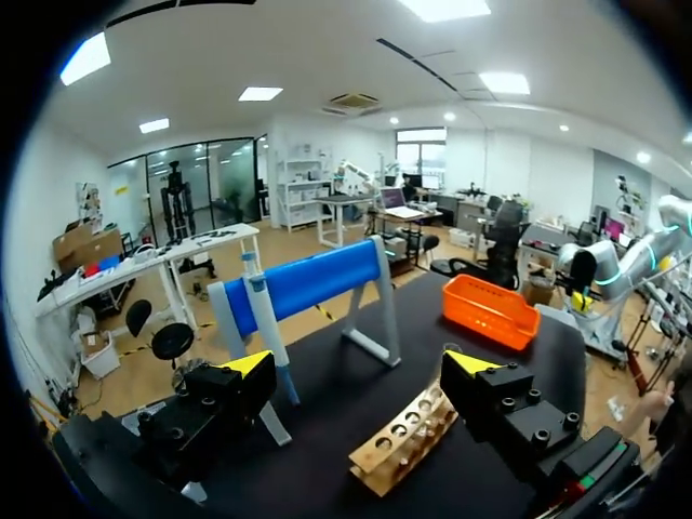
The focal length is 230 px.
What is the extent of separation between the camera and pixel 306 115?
13.427ft

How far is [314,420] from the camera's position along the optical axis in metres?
0.34

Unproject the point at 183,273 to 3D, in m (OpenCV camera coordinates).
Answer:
(-2.312, 0.027, 2.413)

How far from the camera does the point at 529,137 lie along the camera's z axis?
313.2cm

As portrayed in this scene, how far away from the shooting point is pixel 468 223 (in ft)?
12.35

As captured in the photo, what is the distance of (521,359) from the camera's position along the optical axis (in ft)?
1.45

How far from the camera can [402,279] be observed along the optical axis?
2515mm

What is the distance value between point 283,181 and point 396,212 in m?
3.06

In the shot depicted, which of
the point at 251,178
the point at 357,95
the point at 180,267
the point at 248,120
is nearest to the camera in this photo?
the point at 180,267

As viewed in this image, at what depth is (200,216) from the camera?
4.49 m

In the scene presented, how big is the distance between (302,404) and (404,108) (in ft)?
15.22

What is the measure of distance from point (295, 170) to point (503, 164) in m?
4.44

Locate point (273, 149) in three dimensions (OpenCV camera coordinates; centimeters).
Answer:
(-175.7, -252.6, 407.6)

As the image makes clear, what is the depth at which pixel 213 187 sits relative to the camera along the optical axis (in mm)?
4511

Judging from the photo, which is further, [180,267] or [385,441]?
[180,267]

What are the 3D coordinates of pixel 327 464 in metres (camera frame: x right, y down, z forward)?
(-0.048, 0.303, 0.263)

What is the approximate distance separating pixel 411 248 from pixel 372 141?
4.01 metres

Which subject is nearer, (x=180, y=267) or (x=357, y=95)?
(x=180, y=267)

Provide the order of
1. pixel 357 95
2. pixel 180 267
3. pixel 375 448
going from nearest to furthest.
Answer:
pixel 375 448 → pixel 180 267 → pixel 357 95

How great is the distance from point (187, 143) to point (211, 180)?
1.18m

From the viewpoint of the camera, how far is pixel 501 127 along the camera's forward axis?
136.47 inches

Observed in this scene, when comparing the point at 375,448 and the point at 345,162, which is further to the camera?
the point at 345,162

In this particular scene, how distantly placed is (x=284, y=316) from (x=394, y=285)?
212.3 centimetres
